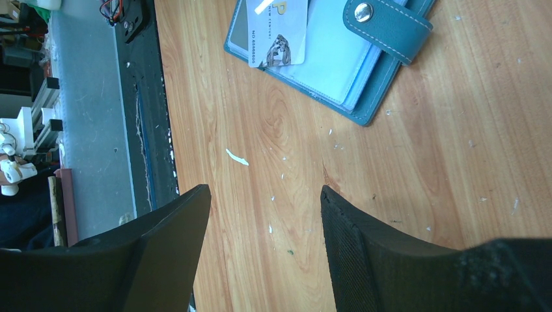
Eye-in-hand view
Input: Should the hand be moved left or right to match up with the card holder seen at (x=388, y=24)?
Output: Right.
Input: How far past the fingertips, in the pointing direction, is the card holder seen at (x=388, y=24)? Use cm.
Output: 5.9 cm.
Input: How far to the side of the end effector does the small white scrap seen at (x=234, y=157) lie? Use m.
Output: Left by 0.030 m.
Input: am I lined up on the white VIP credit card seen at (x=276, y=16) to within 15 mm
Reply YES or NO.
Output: NO.
